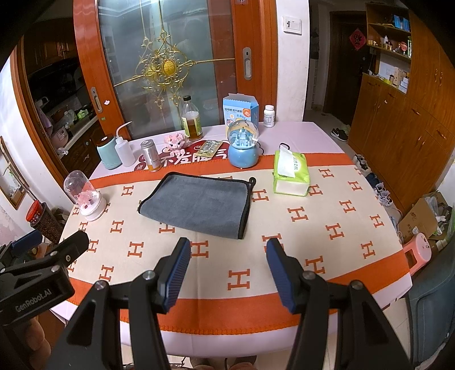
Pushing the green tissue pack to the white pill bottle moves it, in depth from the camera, farther
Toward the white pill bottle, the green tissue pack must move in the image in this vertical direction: up.
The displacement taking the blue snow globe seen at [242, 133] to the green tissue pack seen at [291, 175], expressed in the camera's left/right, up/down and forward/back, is 13 cm to the right, 14 cm down and 6 cm back.
